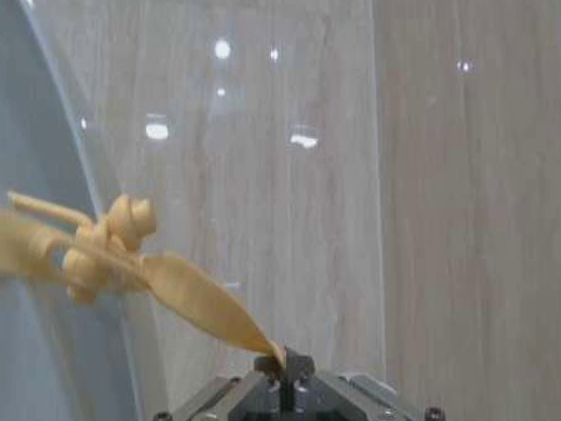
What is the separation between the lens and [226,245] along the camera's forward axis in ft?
2.073

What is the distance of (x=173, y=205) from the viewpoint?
63.6cm

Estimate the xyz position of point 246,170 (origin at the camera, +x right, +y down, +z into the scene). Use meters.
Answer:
(-0.055, -0.049, 0.658)

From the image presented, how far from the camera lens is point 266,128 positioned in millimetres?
676

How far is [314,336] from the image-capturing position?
24.39 inches

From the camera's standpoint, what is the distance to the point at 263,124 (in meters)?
0.677

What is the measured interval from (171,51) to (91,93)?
0.461 feet

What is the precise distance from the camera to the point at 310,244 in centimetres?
64.4

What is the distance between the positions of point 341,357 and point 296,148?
26.5 centimetres

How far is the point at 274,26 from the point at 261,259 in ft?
1.016

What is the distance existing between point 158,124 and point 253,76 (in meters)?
0.170

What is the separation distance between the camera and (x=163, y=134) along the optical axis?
0.655 metres

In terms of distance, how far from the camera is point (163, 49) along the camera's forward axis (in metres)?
0.685

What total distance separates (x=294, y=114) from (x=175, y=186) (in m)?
0.217

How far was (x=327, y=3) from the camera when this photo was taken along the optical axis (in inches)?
28.94

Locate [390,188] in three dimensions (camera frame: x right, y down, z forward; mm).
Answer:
(180, -27, 664)

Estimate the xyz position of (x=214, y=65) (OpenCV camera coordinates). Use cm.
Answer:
(-11.2, -18.4, 69.0)

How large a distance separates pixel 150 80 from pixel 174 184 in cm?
14.1
